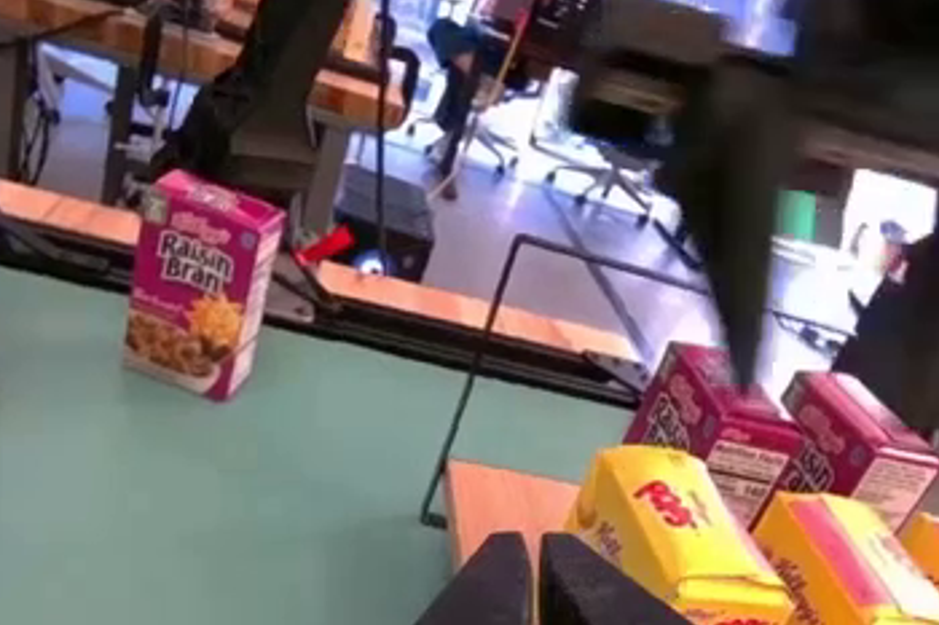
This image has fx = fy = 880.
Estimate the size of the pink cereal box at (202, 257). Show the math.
Real span: about 12.5 cm
Edge pixels: (174, 382), (218, 189)
Span in the image = sqrt((218 - 174)^2 + (382 - 189)^2) = 198 px
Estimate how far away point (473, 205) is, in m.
4.037
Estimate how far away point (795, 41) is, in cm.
24.7
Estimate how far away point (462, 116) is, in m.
4.008
